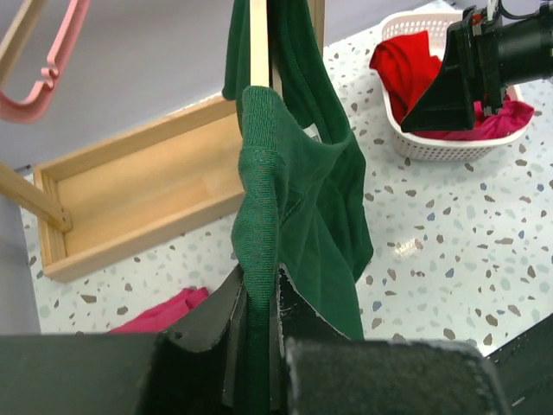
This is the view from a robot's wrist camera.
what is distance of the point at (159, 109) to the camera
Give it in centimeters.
77.9
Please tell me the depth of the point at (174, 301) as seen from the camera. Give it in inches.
21.6
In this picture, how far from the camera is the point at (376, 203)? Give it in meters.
0.619
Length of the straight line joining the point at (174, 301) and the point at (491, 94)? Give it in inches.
20.1
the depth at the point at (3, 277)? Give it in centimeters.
57.0
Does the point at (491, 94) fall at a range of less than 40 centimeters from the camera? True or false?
true
